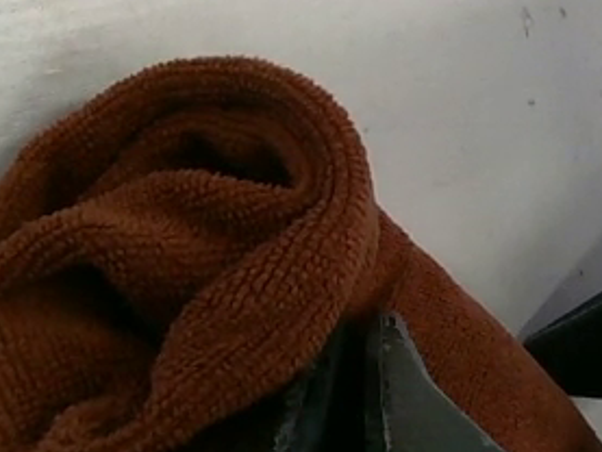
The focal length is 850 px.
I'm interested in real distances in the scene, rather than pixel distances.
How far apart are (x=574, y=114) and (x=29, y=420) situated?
160 mm

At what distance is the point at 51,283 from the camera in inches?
4.80

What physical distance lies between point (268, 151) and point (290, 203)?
12 millimetres

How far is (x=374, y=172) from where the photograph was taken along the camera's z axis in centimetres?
17.6

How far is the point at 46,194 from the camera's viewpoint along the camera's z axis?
131 millimetres

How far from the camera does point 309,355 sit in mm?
108

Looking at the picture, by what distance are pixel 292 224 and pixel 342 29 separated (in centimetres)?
6.9

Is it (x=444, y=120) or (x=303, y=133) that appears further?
(x=444, y=120)

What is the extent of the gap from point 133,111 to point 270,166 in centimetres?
2.2

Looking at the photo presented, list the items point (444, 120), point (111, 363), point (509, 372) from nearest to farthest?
point (111, 363)
point (509, 372)
point (444, 120)

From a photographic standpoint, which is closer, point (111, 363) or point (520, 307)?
point (111, 363)

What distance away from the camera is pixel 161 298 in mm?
115

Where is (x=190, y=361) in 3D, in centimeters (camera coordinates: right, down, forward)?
(-1.3, 1.6, 10.3)

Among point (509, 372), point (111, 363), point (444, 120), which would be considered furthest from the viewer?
point (444, 120)

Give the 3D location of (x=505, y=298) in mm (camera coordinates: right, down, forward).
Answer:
(49, 18, 202)

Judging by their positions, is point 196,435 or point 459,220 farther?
point 459,220

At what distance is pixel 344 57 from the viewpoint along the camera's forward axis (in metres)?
0.171

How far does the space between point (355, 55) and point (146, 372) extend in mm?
82

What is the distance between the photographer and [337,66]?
16.9 centimetres

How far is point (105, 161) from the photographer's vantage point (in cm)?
13.3

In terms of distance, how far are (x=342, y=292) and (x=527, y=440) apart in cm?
7.4

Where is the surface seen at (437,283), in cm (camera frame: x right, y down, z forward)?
(2.6, 1.1, 15.9)

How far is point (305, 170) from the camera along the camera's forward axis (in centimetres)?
11.9
